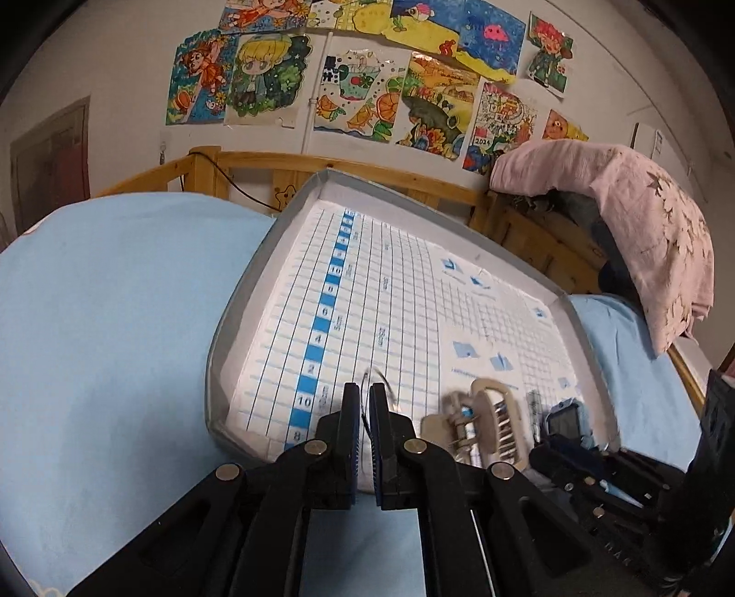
Question: what depth is the surface at (268, 254) at
Report lengths in m.
Answer: 0.162

Question: Seen from the camera, which is farther off, the surface at (247, 186) or the surface at (571, 408)?
Answer: surface at (247, 186)

Question: Please report the distance between the lens and the surface at (379, 216). Report lengths in m.
Answer: 0.272

